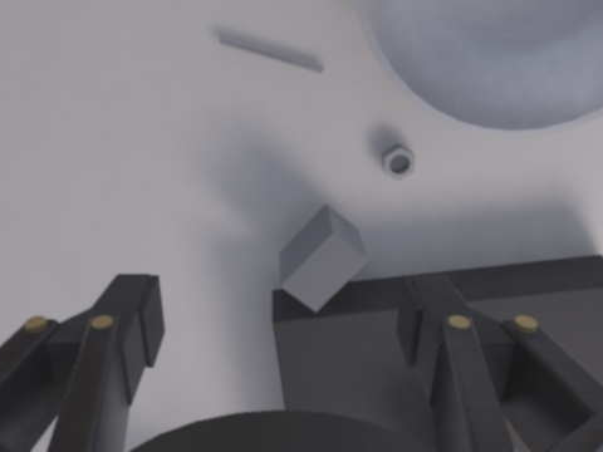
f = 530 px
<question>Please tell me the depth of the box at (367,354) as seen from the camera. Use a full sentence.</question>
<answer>Along the camera's viewing axis, the box at (367,354) is 0.242 m out.</answer>
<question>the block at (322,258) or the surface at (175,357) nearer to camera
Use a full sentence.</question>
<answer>Between the block at (322,258) and the surface at (175,357), the one more in the foreground is the block at (322,258).</answer>
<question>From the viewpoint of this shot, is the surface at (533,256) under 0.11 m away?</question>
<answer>No.</answer>
